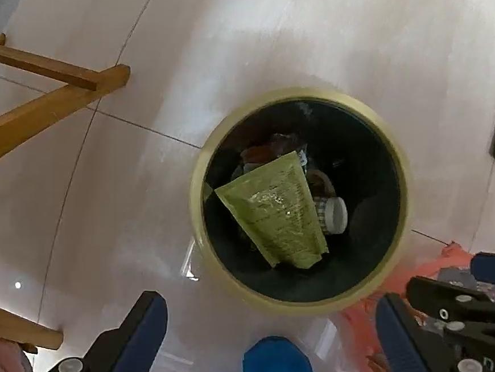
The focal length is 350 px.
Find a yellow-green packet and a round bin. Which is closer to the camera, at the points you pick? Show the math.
Yellow-green packet: pixel (277, 213), depth: about 47.2 cm
Round bin: pixel (300, 305), depth: about 36.6 cm
Compare the depths: 36.6 < 47.2
Closer to the camera: round bin
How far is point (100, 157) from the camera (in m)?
0.57
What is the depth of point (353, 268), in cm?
42.8
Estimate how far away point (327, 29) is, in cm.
62.0
